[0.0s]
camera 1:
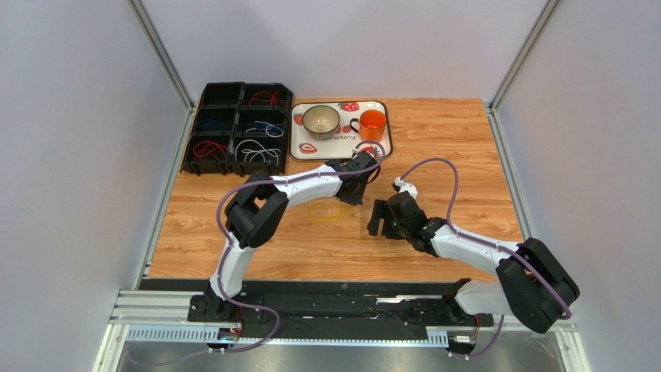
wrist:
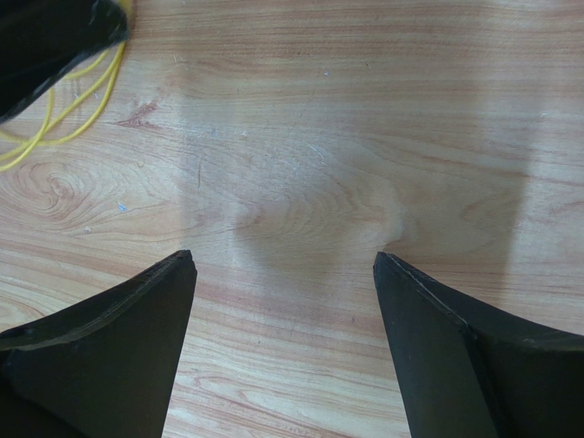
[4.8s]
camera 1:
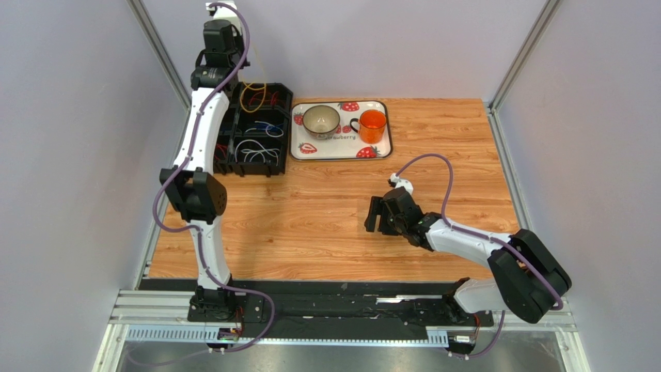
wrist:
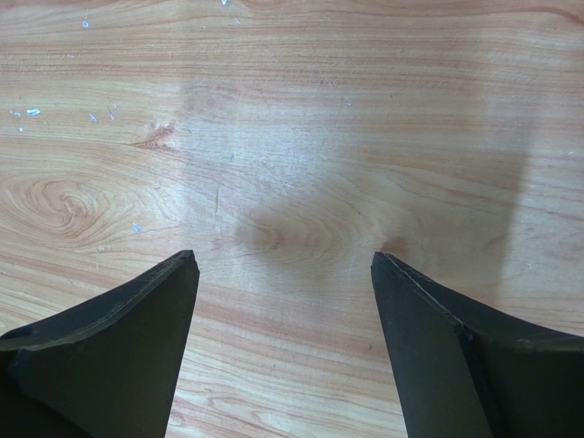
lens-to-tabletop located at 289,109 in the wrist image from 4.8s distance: 15.0 cm
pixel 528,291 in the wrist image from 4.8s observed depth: 13.7 cm
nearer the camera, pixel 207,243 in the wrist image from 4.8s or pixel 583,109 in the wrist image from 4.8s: pixel 583,109 in the wrist image from 4.8s
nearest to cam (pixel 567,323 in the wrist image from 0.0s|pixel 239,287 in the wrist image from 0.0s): pixel 567,323 in the wrist image from 0.0s
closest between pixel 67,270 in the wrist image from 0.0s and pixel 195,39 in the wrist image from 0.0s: pixel 195,39 in the wrist image from 0.0s
